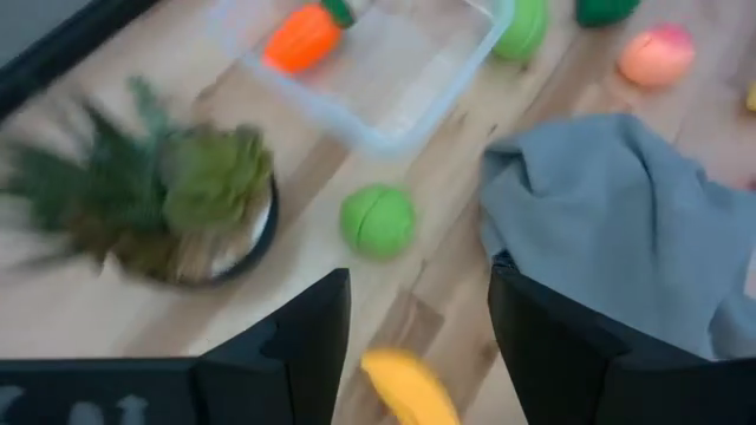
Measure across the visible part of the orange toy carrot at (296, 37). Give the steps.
True size ≈ 3.7 cm
Edge pixels: (283, 25), (319, 60)
Size in pixels = √((319 − 283)² + (60 − 25)²) = 50 px
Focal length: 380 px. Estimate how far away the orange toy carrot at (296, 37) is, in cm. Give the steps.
Depth = focal length × true size ÷ size in pixels = 380 × 3.7 ÷ 50 = 28.1 cm
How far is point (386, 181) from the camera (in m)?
0.30
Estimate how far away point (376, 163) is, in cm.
30.6
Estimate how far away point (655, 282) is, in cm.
24.0
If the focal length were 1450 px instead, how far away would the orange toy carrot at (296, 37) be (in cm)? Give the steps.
Depth = focal length × true size ÷ size in pixels = 1450 × 3.7 ÷ 50 = 107.3 cm
